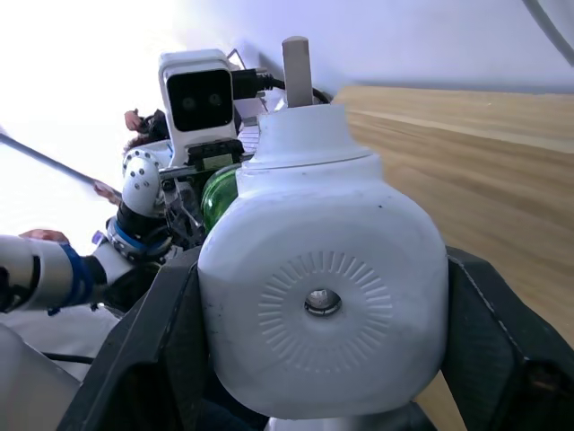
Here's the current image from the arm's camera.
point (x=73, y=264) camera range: 340 mm
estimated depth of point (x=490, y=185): 325 mm
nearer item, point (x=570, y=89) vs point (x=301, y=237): Point (x=301, y=237)
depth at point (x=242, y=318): 78 mm
